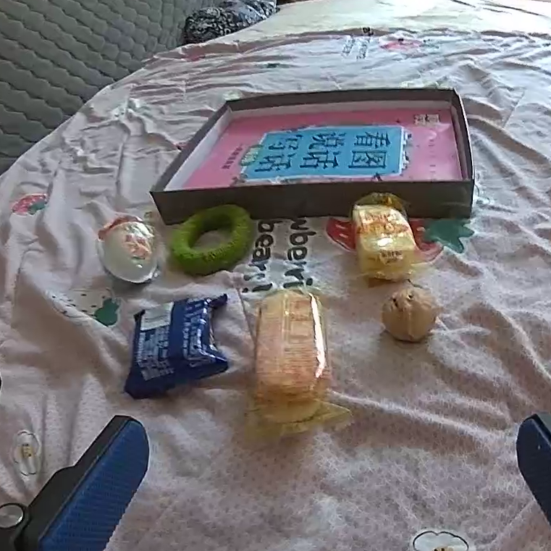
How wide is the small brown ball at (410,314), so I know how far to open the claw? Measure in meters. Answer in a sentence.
The true width of the small brown ball at (410,314) is 0.031 meters.
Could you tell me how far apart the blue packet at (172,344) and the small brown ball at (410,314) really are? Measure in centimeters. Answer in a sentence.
The vector from the blue packet at (172,344) to the small brown ball at (410,314) has a length of 14.7 centimeters.
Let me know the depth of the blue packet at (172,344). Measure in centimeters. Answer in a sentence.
The blue packet at (172,344) sits 26.6 centimeters from the camera.
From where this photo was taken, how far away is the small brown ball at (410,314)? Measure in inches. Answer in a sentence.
The small brown ball at (410,314) appears at a camera distance of 10.0 inches.
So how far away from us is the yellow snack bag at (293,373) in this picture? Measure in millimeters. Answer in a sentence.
Measured from the camera, the yellow snack bag at (293,373) is 220 millimeters away.
